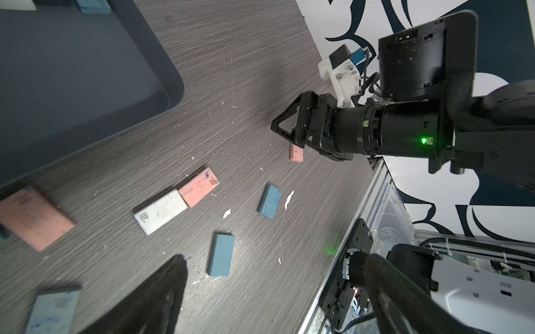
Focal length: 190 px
In the camera view, is neither 'the gripper is right of the white eraser at (151, 217)' nor 'the white eraser at (151, 217) is left of the gripper' false?
=> yes
On which side of the blue eraser at (223, 240), left or right as the camera sees it, should a brace go so it doesn't tip when the gripper pulls it sideways?
=> right
